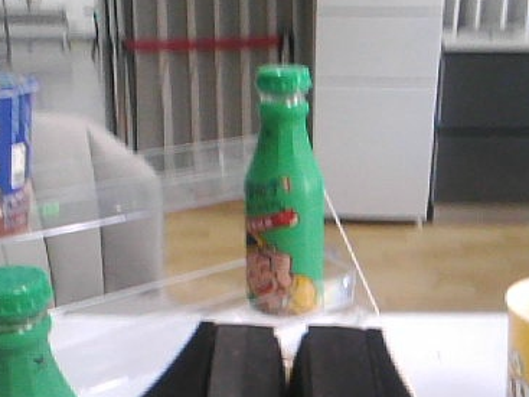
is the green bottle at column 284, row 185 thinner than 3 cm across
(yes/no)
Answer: No
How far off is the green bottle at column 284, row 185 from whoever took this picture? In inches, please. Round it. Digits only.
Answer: 21
